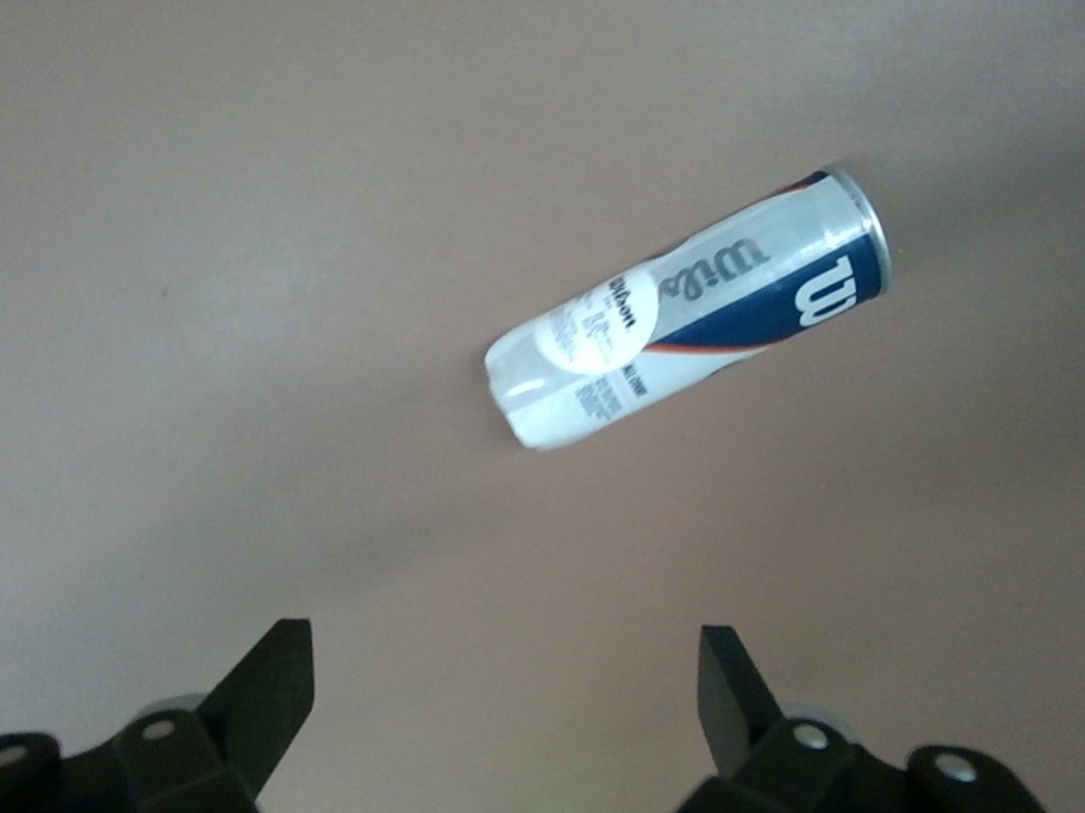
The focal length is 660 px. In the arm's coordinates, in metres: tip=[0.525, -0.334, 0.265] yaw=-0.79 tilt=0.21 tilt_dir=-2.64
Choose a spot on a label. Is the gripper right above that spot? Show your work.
Label: pixel (594, 334)
Where the gripper would land: (550, 423)
Error right in the image ≈ 0.023 m
Error up in the image ≈ 0.049 m
Image right, in the arm's axes = (cos(yaw), sin(yaw)) = (cos(-0.79), sin(-0.79)) = (0.704, -0.710)
Image up, in the arm's axes = (-sin(yaw), cos(yaw)) = (0.710, 0.704)
Move = error right × image right + error up × image up = 0.023 × (0.704, -0.710) + 0.049 × (0.710, 0.704) = (0.051, 0.018) m
Goal = tip + move = (0.525, -0.334) + (0.051, 0.018) = (0.576, -0.316) m
Length of the move = √(0.051² + 0.018²) = 0.054 m
Lined up (within 0.02 m)? 0.054 ≥ 0.02, so no
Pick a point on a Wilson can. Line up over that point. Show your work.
Wilson can: pixel (792, 261)
Where the gripper would land: (550, 423)
Error right in the image ≈ 0.120 m
Error up in the image ≈ 0.085 m
Image right, in the arm's axes = (cos(yaw), sin(yaw)) = (cos(-0.79), sin(-0.79)) = (0.704, -0.710)
Image up, in the arm's axes = (-sin(yaw), cos(yaw)) = (0.710, 0.704)
Move = error right × image right + error up × image up = 0.120 × (0.704, -0.710) + 0.085 × (0.710, 0.704) = (0.145, -0.025) m
Goal = tip + move = (0.525, -0.334) + (0.145, -0.025) = (0.670, -0.359) m
Length of the move = √(0.145² + (-0.025)²) = 0.147 m
Lined up before moving (within 0.02 m)? 0.147 ≥ 0.02, so no
